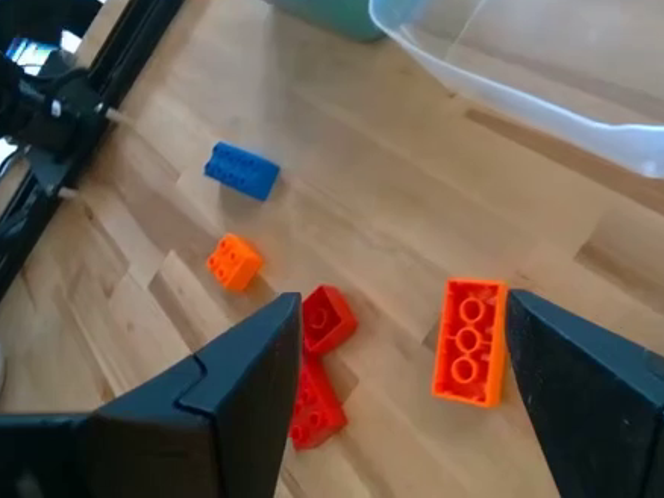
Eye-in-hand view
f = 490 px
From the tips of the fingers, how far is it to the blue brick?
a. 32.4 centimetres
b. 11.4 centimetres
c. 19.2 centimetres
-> a. 32.4 centimetres
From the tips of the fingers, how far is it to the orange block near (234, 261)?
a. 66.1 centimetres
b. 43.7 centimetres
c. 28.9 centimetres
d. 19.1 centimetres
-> c. 28.9 centimetres
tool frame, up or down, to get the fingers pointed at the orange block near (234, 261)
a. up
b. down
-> b. down
